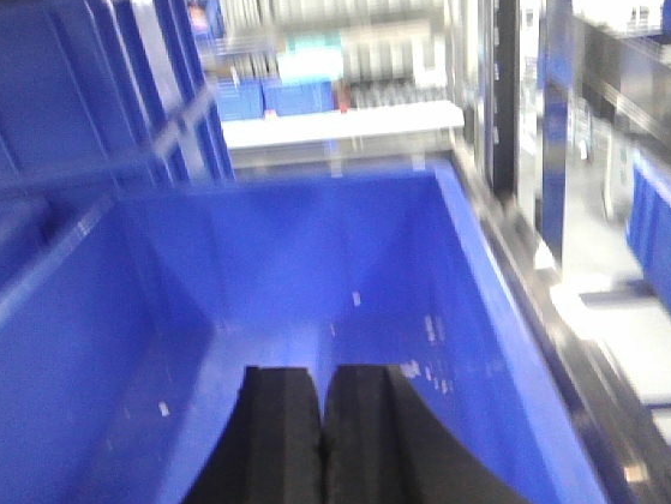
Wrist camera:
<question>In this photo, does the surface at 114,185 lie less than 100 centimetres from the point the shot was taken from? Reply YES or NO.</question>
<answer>YES</answer>
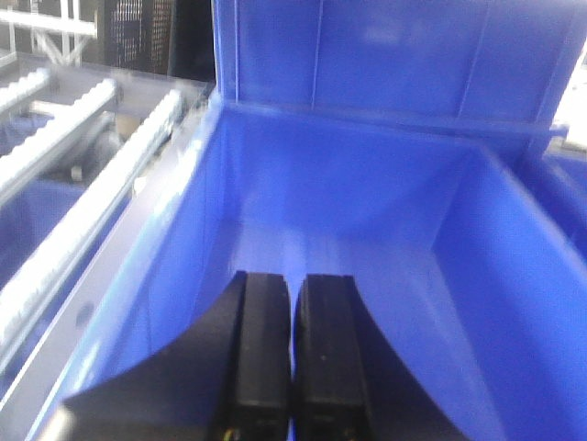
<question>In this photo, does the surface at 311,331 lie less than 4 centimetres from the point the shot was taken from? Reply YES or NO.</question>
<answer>NO</answer>
